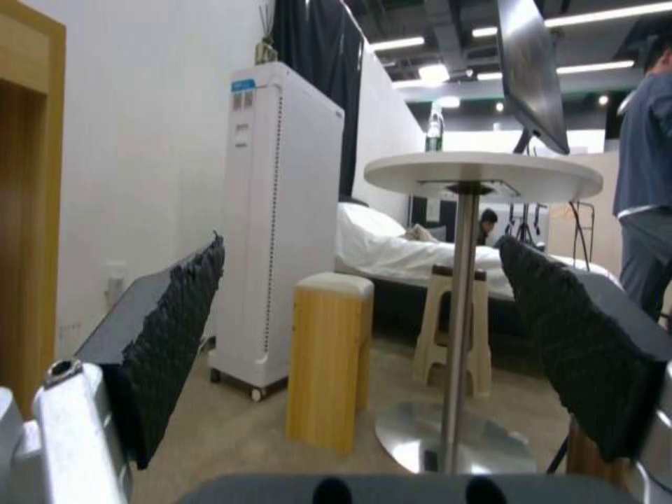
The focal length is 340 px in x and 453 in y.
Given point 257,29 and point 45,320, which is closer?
point 45,320

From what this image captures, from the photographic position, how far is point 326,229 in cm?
173.8

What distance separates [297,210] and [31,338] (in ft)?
3.281

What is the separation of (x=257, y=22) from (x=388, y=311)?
1.713 m

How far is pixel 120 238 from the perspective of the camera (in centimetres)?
145.6

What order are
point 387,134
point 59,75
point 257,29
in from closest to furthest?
point 59,75
point 257,29
point 387,134

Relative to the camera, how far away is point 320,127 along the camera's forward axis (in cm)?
161.9

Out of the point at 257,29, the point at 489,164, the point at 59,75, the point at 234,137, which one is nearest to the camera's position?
the point at 59,75

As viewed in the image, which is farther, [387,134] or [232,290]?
[387,134]

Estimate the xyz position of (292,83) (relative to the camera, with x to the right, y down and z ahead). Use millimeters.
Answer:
(-185, -526, 1422)

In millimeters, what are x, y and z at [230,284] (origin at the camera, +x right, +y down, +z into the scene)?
(-460, 109, 1467)

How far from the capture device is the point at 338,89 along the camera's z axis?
3055 mm

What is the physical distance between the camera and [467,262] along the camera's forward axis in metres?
1.218

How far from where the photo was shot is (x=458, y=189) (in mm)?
1178

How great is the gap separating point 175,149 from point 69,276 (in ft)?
2.048

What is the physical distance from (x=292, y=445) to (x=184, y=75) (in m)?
1.394

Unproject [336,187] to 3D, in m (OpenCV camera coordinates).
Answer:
(-0.004, -0.248, 1.785)

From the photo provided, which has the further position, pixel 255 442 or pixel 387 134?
pixel 387 134

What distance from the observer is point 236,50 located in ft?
6.425

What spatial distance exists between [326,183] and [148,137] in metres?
0.829

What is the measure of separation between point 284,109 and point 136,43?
69.8cm

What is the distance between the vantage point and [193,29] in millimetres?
1698

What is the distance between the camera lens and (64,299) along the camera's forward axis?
4.212 ft
